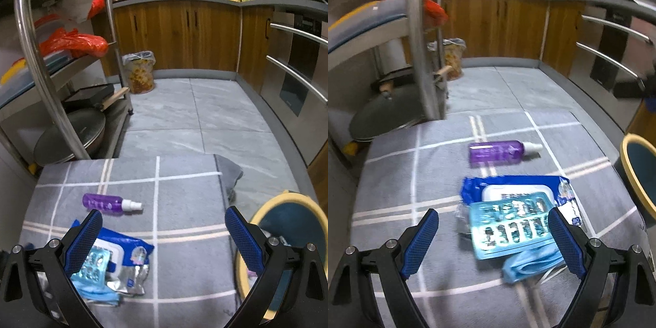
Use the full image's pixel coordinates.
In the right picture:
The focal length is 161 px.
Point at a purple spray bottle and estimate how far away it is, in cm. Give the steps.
Position in the image: (496, 152)
Edges: (505, 140), (506, 165)
Size in pixels = √((506 - 505)² + (165 - 140)²) = 25 px
Real size ≈ 4.1 cm
Distance from the camera = focal length · real size / size in pixels = 161 · 4.1 / 25 = 26.4 cm
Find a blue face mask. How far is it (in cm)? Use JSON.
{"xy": [530, 264], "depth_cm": 13.6}
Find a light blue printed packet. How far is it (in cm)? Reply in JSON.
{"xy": [509, 228], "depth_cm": 16.0}
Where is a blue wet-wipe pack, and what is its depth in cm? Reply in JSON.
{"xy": [520, 187], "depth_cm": 20.7}
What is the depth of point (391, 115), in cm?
35.3
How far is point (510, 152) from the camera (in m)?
0.254
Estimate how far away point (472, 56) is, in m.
1.118
